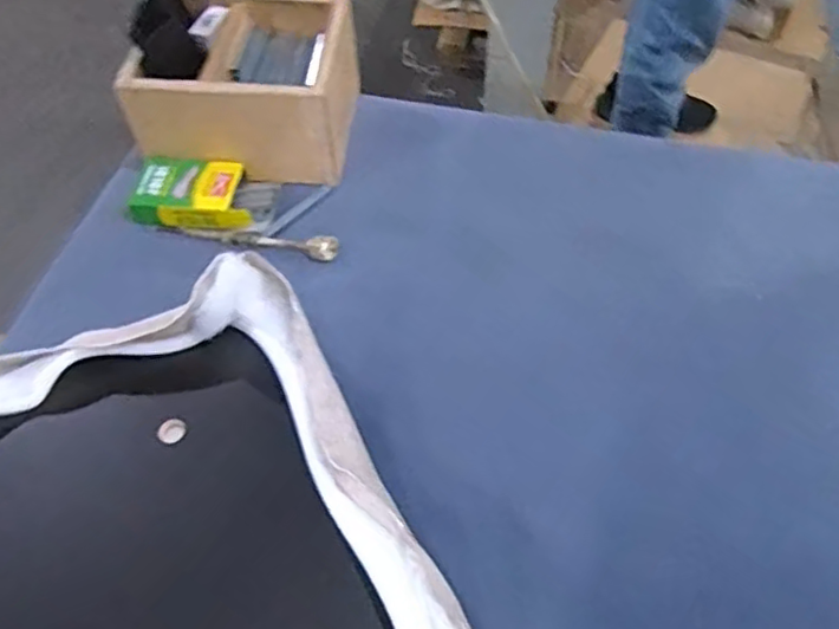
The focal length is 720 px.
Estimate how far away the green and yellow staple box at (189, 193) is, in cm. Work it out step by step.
Edges: (127, 210), (252, 216)
Actual size ≈ 14.0 cm
Size in the image = √((252 - 127)² + (216 - 210)²) = 125 px
Depth = focal length · actual size / size in the image = 720 · 14.0 / 125 = 80.6 cm
